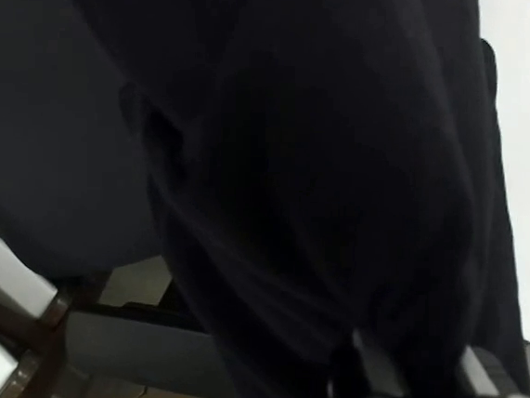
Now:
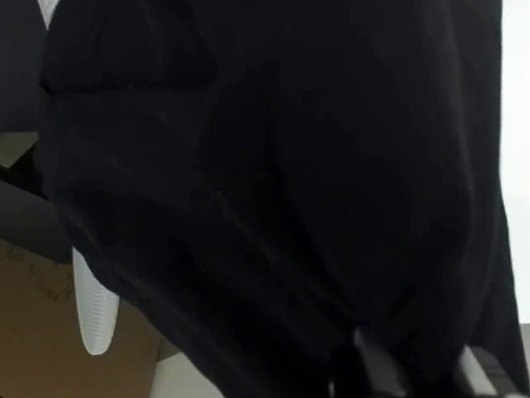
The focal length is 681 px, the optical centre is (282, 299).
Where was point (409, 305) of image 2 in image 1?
moved
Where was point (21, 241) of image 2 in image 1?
[190, 388]
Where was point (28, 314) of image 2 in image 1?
out of view
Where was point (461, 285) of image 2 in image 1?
moved
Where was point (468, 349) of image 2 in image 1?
on the gripper
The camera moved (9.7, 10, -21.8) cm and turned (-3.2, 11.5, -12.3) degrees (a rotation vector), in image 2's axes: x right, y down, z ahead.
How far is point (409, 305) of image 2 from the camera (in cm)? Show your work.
In image 1: it moved, so can't triangulate
Depth by eye ≈ 15.8 cm
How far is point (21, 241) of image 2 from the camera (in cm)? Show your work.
In image 1: (190, 388)
Lens distortion: small
With the camera's turn undone = (190, 388) rotated by (3.2, -11.5, 12.3) degrees = (33, 316)
Disparity in y = 316 - 241 = 75 px
Pixels from centre = 316 - 299 = 17 px
Depth = (focal length * move down - pixels from centre * move ahead) / disparity = (681 * 10 - 17 * (-21.8)) / 75 = (6810 - (-370.6)) / 75 = 7180.6 / 75 = 95.7 cm
